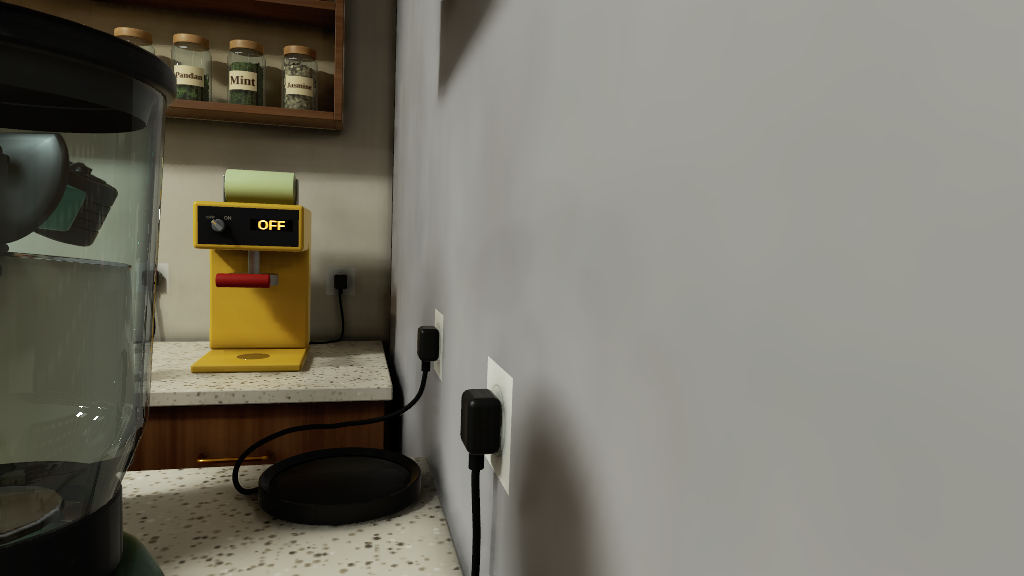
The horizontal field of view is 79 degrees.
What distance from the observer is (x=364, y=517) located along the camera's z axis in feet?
2.110

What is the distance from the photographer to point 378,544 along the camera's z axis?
23.65 inches

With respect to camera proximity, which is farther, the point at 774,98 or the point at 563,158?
the point at 563,158

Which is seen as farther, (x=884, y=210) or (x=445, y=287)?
(x=445, y=287)

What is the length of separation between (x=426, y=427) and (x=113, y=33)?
1.401 m

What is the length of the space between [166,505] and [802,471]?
71.4cm

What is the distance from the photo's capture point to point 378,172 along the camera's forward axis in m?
1.752

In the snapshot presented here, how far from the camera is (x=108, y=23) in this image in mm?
1556

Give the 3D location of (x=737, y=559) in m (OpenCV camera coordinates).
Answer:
(0.060, 0.072, 0.165)

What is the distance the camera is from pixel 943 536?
0.108m

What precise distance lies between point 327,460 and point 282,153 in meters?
1.151

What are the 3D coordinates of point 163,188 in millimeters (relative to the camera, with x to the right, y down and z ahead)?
(-914, -261, 1623)

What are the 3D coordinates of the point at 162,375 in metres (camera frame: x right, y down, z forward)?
(-0.715, 0.179, 1.266)

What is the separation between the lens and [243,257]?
1.452 meters

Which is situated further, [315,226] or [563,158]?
[315,226]

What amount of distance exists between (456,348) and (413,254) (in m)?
0.513

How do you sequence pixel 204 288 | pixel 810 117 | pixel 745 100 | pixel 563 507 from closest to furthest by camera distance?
1. pixel 810 117
2. pixel 745 100
3. pixel 563 507
4. pixel 204 288

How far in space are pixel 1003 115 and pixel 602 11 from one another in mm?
191

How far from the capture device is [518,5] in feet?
1.322

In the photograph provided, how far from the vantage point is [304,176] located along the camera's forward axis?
5.595 ft

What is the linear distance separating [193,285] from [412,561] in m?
1.353

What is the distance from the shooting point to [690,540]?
188 millimetres

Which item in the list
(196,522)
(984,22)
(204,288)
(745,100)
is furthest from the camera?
(204,288)
